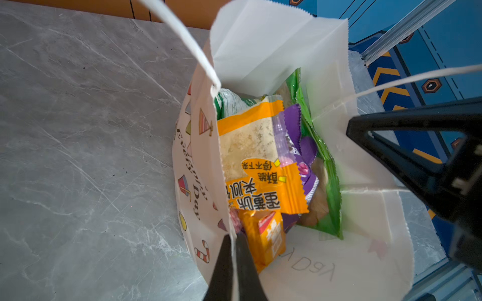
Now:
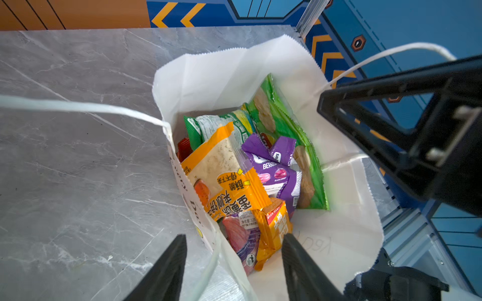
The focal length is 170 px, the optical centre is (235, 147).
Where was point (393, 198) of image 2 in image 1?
[441, 245]
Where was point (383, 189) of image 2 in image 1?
[434, 234]
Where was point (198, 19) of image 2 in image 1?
hidden
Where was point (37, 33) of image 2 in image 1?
[146, 24]
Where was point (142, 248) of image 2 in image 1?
hidden
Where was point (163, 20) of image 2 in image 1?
hidden
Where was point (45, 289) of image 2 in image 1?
[148, 271]
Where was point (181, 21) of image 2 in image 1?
hidden
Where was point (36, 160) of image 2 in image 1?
[143, 147]
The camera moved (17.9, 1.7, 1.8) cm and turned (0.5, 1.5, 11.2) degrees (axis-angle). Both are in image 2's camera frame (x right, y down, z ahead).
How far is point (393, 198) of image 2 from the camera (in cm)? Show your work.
Same point in image 1: (441, 245)
Lens distortion: small, but non-square pixels can throw off triangulation
Depth by eye ≈ 51.7 cm
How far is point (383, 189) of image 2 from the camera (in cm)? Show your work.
Same point in image 1: (434, 234)
Lens distortion: small, but non-square pixels can throw off triangulation
Depth by eye ≈ 51.4 cm
